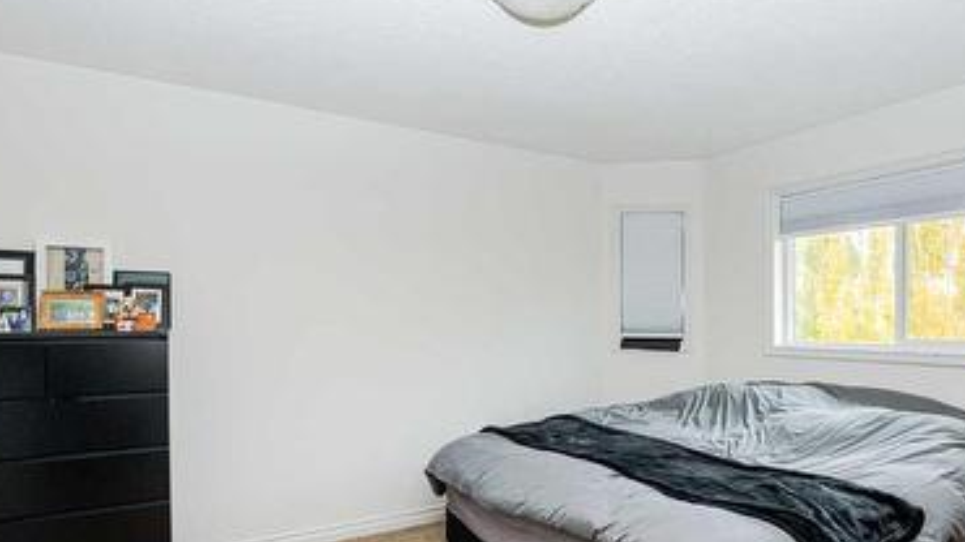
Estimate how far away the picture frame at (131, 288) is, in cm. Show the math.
Opposite edges: (164, 270), (164, 330)
Actual size ≈ 27.0 cm
Size in the image = 330 − 270 = 60 px
Focal length ≈ 630 px
Distance = focal length × actual size ÷ size in the image = 630 × 27.0 ÷ 60 = 283.5 cm
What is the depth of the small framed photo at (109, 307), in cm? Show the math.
Opposite edges: (97, 284), (117, 330)
Actual size ≈ 21.7 cm
Size in the image = √((117 − 97)² + (330 − 284)²) = 50 px
Distance = focal length × actual size ÷ size in the image = 630 × 21.7 ÷ 50 = 273.4 cm
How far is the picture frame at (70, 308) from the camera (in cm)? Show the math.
Opposite edges: (37, 311), (105, 312)
Actual size ≈ 27.0 cm
Size in the image = √((105 − 37)² + (312 − 311)²) = 68 px
Distance = focal length × actual size ÷ size in the image = 630 × 27.0 ÷ 68 = 250.1 cm
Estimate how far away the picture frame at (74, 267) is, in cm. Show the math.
Opposite edges: (40, 267), (107, 267)
Actual size ≈ 28.8 cm
Size in the image = 107 − 40 = 67 px
Distance = focal length × actual size ÷ size in the image = 630 × 28.8 ÷ 67 = 270.8 cm
